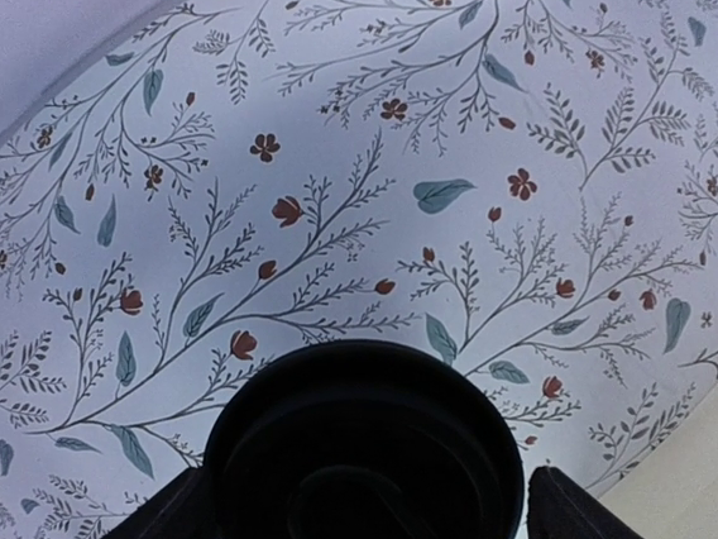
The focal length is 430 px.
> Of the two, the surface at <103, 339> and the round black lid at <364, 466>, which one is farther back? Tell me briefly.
I think the surface at <103, 339>.
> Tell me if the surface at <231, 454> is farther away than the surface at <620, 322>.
no
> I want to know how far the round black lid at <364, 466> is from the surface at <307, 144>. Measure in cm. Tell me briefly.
That's roughly 17.9 cm.
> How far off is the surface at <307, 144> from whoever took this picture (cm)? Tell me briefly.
It's 22.8 cm away.
